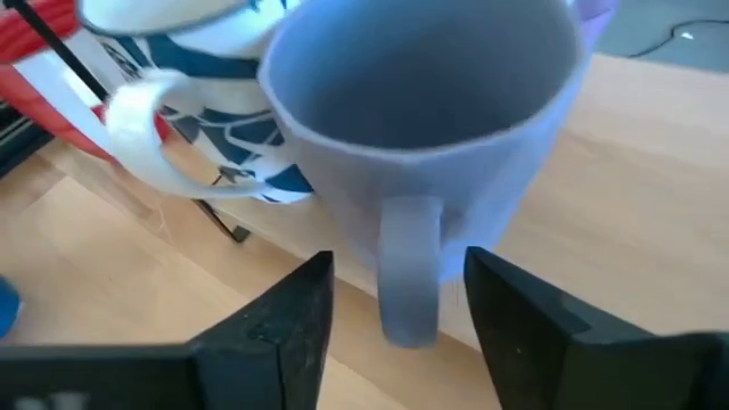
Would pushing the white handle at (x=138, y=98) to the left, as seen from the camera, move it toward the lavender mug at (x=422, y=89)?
No
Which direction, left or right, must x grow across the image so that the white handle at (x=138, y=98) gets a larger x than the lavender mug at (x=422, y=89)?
Left
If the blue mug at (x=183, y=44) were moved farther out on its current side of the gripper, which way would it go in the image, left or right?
Left
